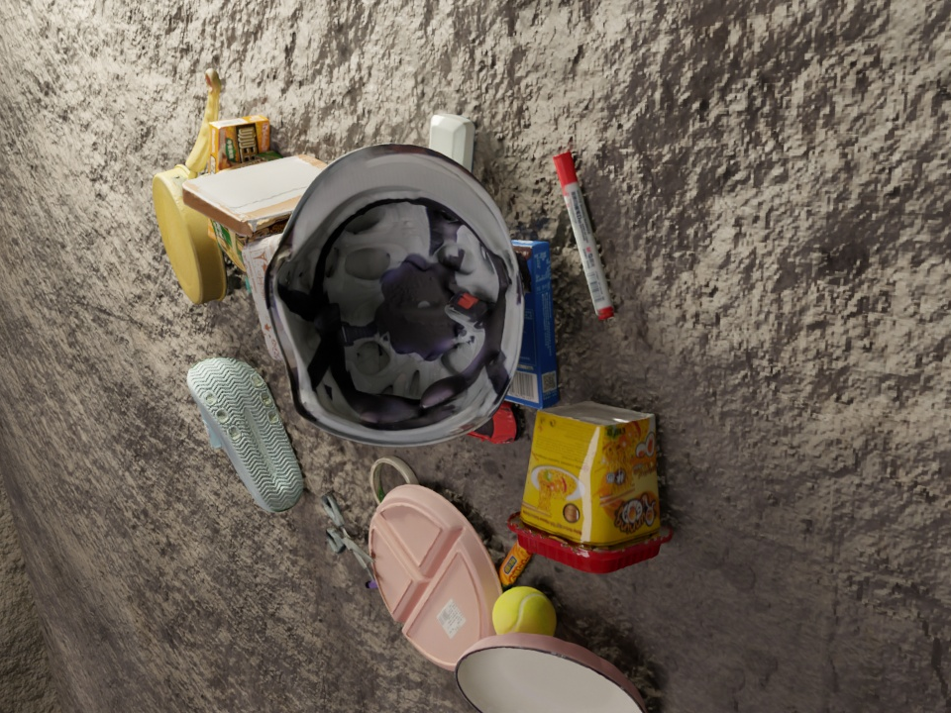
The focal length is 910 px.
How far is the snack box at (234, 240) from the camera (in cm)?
111.1
